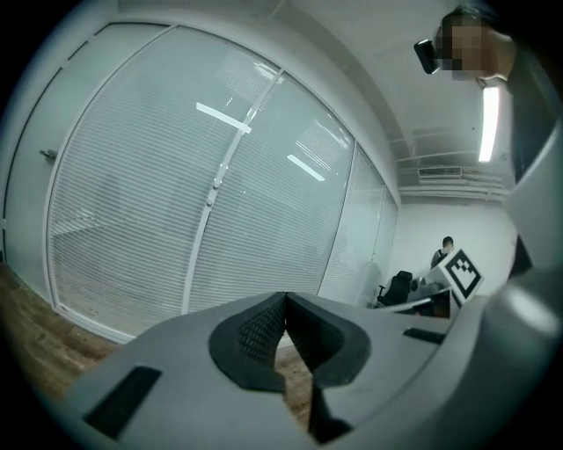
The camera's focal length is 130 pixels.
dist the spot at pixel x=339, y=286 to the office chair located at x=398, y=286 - 7.5ft
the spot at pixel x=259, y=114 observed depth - 2.6ft
